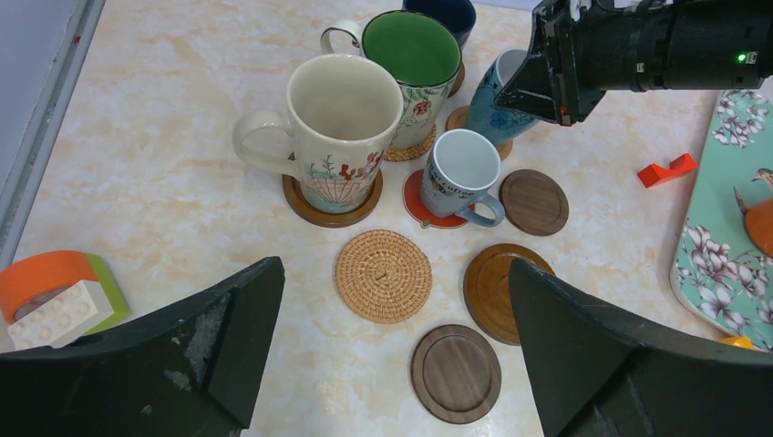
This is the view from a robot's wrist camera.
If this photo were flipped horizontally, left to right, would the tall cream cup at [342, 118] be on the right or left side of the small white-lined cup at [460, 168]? right
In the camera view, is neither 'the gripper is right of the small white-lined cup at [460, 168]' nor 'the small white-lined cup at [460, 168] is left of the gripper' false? no
